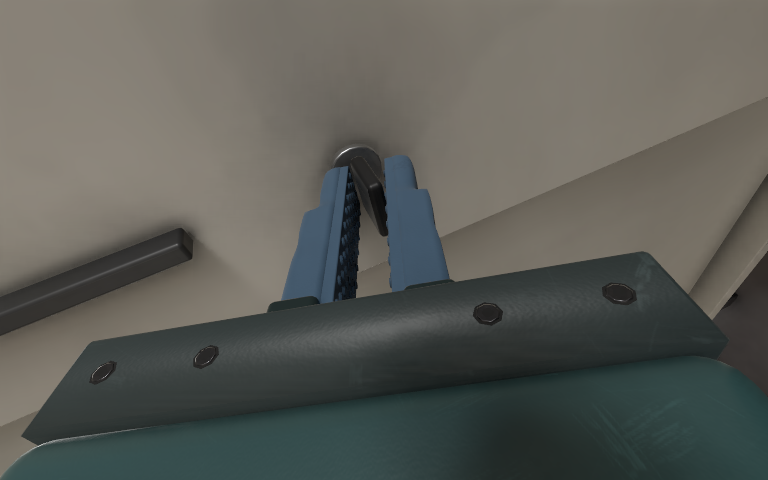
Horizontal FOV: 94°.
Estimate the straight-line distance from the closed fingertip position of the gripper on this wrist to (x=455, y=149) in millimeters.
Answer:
50

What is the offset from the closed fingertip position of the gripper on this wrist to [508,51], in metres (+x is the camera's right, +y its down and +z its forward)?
(0.058, -0.056, 0.002)

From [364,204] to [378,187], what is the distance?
26 mm

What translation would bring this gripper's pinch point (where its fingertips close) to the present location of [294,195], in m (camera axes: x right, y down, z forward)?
(-0.034, 0.004, 0.007)

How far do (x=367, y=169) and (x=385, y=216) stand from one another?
0.019m

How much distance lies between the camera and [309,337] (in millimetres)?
64

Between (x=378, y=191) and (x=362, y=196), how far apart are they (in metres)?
0.021

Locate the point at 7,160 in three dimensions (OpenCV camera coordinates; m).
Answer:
(-0.119, -0.025, 0.114)

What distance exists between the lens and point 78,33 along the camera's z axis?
0.102m

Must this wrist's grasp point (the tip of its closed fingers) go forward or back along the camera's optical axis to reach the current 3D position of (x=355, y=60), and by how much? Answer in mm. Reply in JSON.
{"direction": "back", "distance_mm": 18}

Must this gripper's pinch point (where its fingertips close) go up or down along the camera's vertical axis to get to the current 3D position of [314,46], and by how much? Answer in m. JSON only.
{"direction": "up", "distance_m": 0.043}

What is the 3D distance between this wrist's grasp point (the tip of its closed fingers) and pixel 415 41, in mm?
56

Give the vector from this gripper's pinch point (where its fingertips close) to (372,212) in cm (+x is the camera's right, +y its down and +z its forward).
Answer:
(0.1, 1.3, -1.3)

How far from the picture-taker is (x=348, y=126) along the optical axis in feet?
0.484

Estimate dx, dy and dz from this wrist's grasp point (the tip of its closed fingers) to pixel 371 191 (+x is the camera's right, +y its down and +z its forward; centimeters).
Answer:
(0.1, 0.7, -2.3)

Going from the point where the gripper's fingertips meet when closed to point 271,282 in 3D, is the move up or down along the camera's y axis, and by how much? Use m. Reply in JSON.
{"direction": "down", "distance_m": 0.046}

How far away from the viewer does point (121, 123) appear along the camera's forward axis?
0.389 feet

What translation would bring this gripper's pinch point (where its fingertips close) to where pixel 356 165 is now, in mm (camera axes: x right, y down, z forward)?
(-5, -5, -13)

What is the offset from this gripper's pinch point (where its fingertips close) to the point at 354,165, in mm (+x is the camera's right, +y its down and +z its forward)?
(-6, -5, -12)

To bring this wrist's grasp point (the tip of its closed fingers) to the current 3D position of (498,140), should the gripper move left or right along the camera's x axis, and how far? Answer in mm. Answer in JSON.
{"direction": "right", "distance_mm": 62}
